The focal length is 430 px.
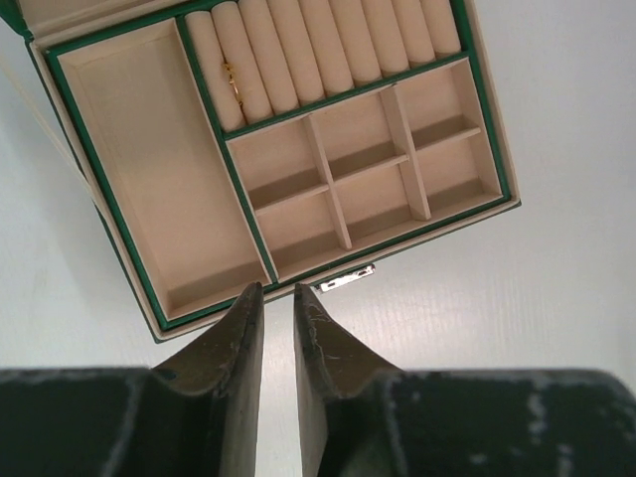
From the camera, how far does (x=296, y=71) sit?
0.229 meters

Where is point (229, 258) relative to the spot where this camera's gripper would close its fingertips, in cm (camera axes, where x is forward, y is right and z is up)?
(9.7, -3.8, 0.6)

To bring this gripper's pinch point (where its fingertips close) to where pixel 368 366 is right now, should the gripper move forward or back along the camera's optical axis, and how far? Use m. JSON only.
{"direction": "back", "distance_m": 0.070}

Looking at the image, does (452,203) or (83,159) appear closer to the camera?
(83,159)

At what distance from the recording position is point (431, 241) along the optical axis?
12.57 inches

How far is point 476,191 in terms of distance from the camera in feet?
0.878

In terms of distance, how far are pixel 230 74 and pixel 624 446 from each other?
0.228 metres

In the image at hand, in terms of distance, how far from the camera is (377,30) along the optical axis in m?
0.236

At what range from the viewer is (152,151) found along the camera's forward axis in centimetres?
23.3

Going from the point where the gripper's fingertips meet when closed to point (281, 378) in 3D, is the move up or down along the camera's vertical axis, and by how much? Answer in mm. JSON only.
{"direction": "down", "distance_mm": 84}

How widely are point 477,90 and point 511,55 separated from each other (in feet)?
0.282

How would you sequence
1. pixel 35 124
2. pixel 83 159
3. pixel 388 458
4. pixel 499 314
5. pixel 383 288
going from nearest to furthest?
pixel 388 458 < pixel 83 159 < pixel 35 124 < pixel 383 288 < pixel 499 314

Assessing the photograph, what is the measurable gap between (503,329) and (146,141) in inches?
11.50

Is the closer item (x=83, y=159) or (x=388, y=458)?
(x=388, y=458)

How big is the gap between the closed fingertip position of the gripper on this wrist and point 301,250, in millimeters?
106

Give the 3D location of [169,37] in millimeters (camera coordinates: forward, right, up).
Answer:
(224, -80, 109)

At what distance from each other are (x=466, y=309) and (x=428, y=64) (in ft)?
0.603

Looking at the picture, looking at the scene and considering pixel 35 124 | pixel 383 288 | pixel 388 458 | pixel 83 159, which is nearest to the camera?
pixel 388 458

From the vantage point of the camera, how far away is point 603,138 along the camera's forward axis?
335 mm

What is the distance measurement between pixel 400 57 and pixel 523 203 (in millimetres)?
158

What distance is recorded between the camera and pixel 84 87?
0.221m

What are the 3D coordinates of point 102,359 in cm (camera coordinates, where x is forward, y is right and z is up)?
(28.4, -15.0, -8.4)

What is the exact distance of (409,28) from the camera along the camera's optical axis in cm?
23.9

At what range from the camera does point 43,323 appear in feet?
0.893

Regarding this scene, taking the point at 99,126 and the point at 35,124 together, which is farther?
the point at 35,124

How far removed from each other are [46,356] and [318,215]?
0.210 meters

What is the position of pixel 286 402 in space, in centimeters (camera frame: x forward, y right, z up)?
(31.6, -2.4, -12.2)
